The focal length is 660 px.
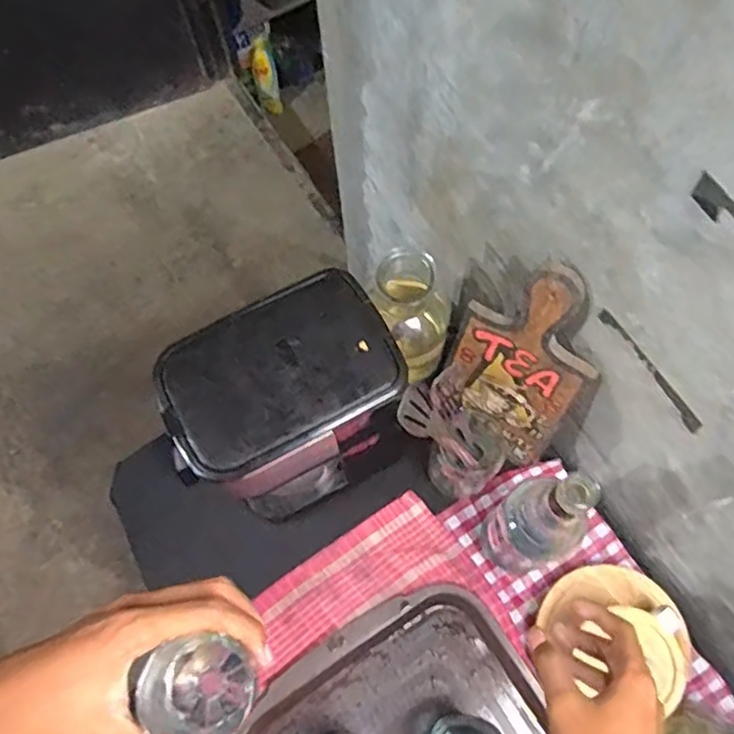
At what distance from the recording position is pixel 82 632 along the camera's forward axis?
0.33 meters

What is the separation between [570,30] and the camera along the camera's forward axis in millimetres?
423

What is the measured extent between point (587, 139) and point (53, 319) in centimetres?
158.4

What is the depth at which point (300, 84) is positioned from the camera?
2377 millimetres

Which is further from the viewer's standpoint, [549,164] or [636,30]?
[549,164]

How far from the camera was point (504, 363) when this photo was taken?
674 mm

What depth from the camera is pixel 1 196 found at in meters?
1.87

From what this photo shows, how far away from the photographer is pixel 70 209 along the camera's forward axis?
1.80m

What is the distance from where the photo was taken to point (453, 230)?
0.76m

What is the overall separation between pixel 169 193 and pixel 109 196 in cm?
16.4

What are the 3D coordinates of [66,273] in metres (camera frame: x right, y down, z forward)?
(-0.778, -0.242, 1.746)

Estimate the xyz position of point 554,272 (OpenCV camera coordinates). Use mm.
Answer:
(162, -82, 562)

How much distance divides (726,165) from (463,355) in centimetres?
36.0

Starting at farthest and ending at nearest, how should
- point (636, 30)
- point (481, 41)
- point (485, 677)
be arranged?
point (485, 677) → point (481, 41) → point (636, 30)

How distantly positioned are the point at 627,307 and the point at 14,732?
48.0cm

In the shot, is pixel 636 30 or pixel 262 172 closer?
pixel 636 30

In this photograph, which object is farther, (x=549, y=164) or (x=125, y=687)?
(x=549, y=164)

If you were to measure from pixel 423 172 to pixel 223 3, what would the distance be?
172.1cm

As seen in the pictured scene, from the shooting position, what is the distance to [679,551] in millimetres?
660

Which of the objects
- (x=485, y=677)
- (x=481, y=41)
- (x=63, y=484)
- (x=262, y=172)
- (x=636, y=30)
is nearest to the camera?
(x=636, y=30)

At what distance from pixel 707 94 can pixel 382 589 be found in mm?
566

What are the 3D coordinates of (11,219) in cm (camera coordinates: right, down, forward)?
(-93.4, -38.9, 177.6)

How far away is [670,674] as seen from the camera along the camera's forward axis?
58.6 cm
